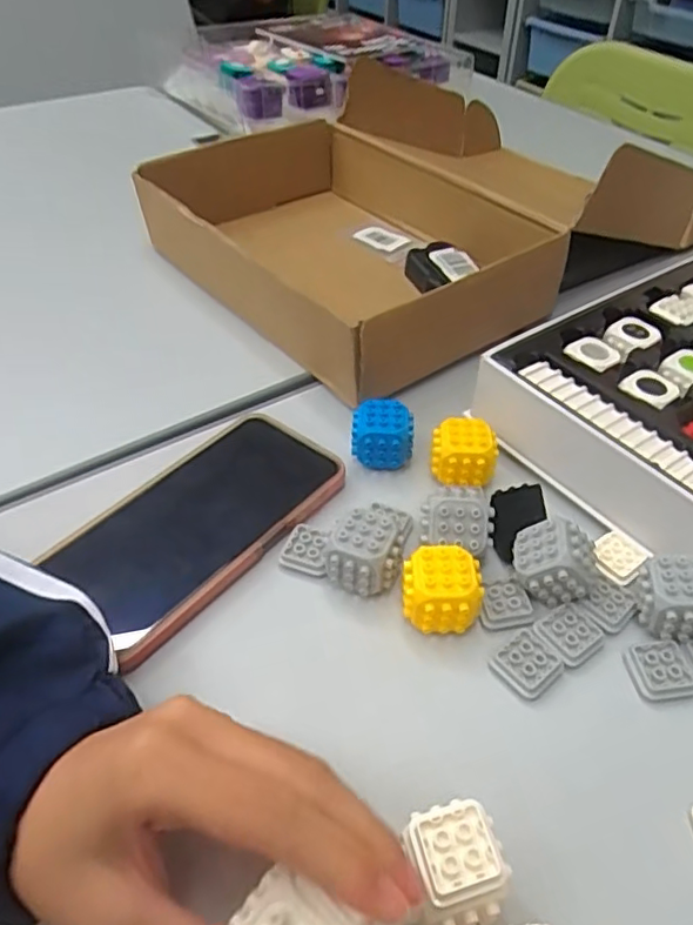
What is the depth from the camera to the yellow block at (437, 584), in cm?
33.0
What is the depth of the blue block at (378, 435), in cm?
41.2
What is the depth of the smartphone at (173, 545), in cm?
36.9
